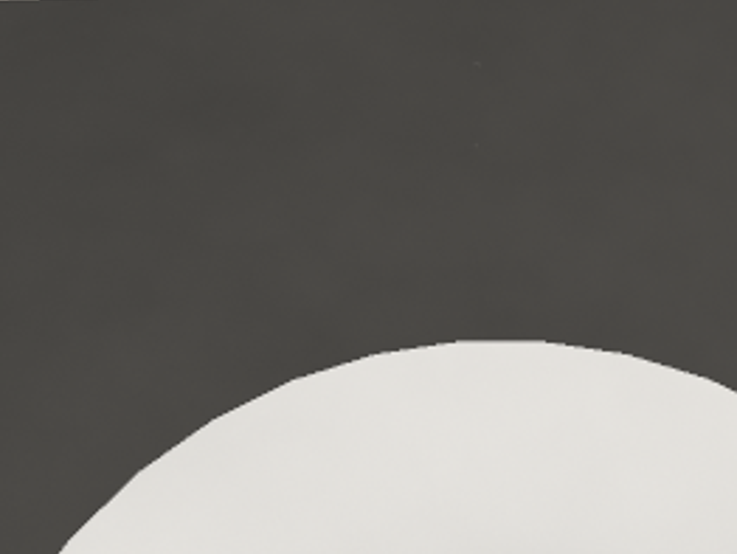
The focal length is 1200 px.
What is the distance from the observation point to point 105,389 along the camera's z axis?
0.286 meters

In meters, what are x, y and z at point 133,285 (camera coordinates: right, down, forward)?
(-0.058, 0.002, 0.303)

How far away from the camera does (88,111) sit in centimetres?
33.5

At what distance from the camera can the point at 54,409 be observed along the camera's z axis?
0.283 meters

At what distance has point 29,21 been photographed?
0.354 meters

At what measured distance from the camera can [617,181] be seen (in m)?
0.326

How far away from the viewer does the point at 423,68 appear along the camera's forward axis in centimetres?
34.8

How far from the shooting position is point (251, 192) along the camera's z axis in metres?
0.321

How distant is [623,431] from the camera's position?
26.7 centimetres

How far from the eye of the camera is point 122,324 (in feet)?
0.972
